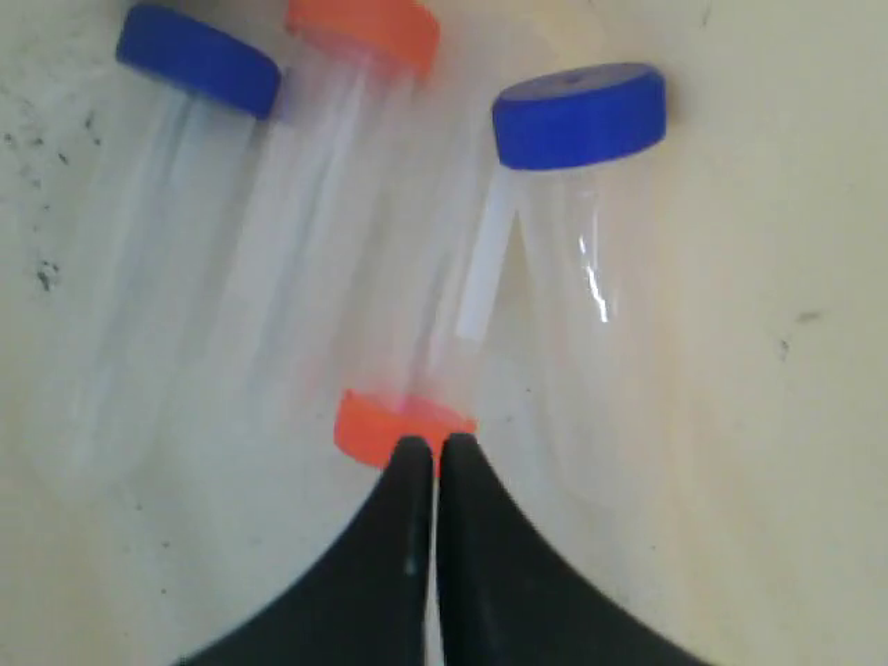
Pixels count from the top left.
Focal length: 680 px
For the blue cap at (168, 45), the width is 1.4 cm.
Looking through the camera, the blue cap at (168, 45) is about 14.3 cm away.
